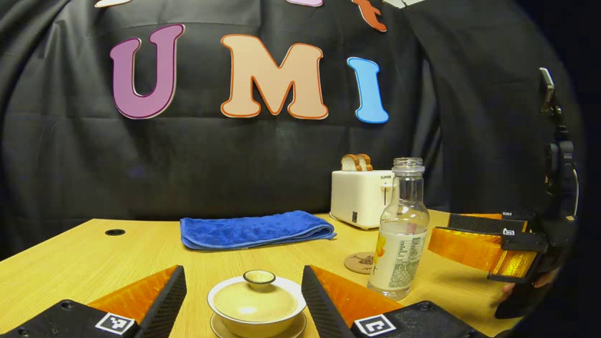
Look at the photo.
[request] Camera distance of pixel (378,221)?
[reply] 21.0 inches
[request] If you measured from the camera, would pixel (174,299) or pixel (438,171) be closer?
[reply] pixel (174,299)
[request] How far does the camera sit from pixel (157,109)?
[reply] 19.7 inches
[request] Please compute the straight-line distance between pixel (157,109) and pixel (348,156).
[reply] 21.4 inches
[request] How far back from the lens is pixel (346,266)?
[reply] 13.2 inches
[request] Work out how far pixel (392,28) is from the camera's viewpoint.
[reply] 29.6 inches
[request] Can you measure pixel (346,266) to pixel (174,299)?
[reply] 11.6 inches
